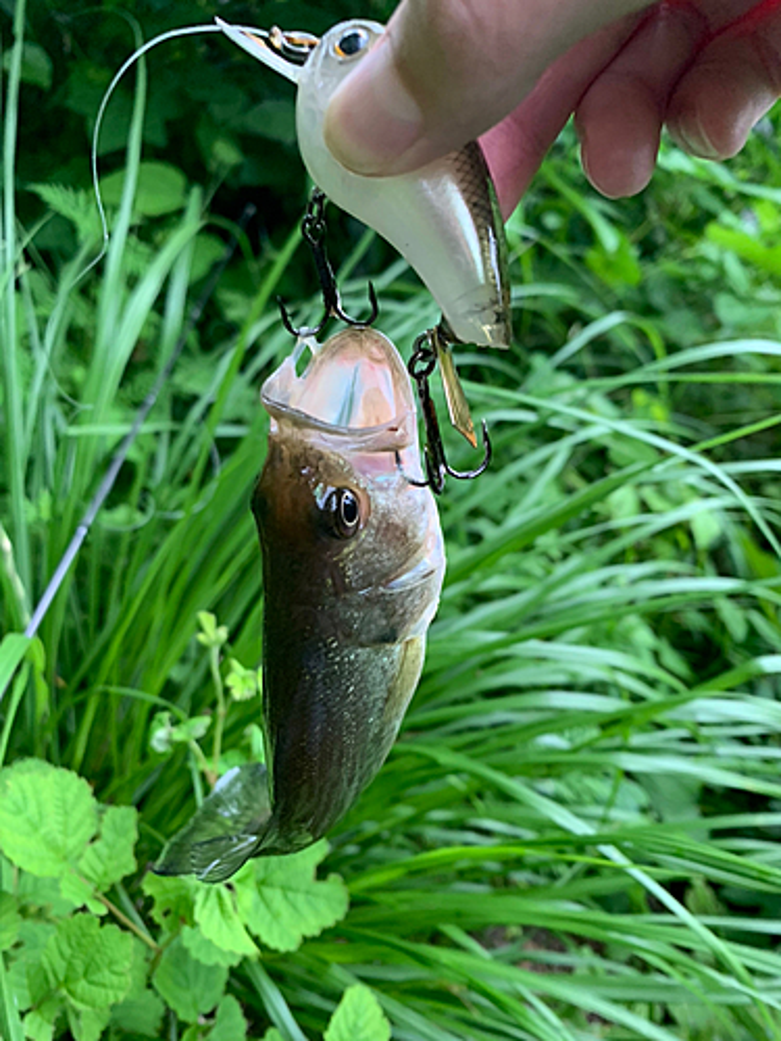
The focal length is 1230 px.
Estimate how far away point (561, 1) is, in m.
0.21
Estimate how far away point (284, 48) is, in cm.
23.1
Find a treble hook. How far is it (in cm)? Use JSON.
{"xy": [432, 423], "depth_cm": 24.3}
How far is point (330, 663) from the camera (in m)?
0.25
